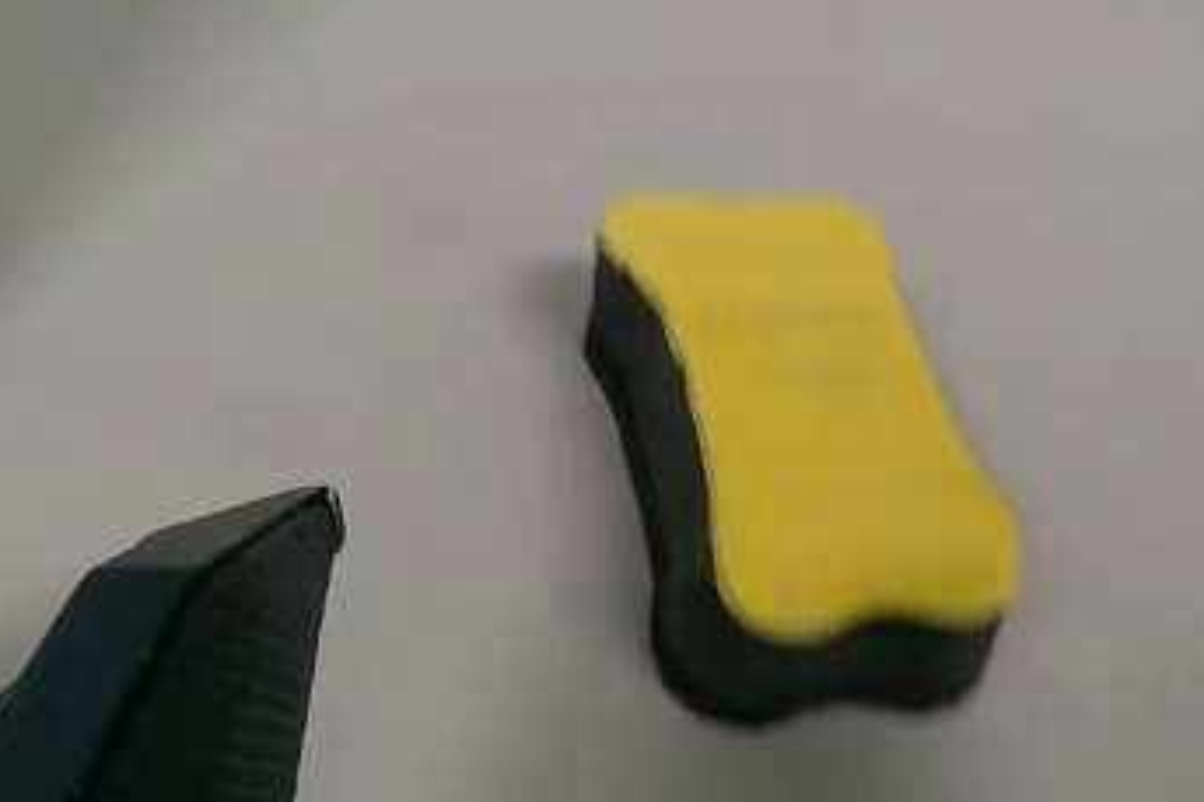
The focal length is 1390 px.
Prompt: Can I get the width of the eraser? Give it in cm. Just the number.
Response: 3.7

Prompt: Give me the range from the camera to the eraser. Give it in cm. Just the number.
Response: 14.9

